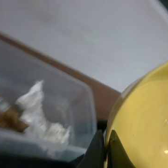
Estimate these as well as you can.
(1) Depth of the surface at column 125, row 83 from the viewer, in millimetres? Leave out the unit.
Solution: 714
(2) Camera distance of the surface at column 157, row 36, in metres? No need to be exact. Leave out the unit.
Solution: 0.56
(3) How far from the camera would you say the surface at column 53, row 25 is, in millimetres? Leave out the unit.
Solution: 516
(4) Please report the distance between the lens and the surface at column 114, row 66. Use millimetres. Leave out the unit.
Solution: 641
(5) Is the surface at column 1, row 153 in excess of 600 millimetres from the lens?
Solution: no
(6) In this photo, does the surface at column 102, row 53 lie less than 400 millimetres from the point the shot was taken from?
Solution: no
